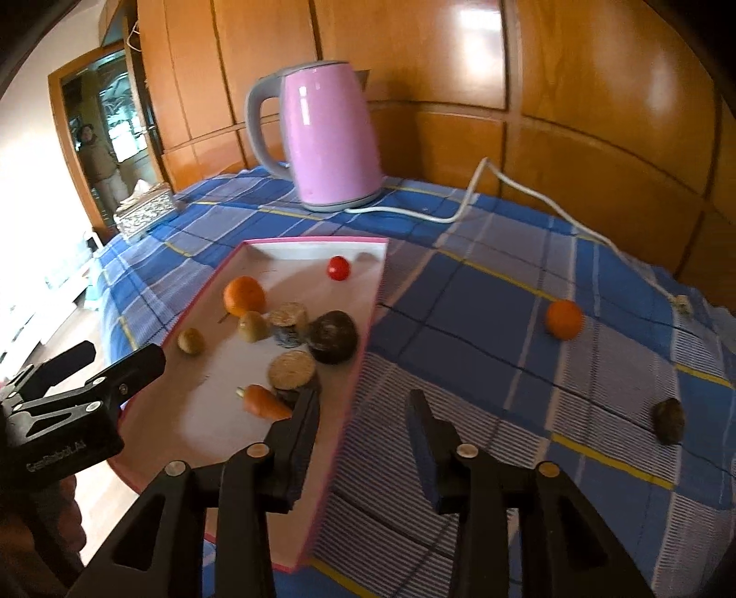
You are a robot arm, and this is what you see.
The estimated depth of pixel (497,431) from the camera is 17.4 centimetres.
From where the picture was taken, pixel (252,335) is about 23.3 centimetres away.
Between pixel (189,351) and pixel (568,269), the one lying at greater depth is pixel (568,269).
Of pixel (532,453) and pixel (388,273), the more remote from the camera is pixel (388,273).
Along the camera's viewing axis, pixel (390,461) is 16.7 centimetres out.
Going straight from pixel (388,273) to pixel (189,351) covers 21.7 centimetres.
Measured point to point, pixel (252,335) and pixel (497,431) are 21.0 centimetres apart.
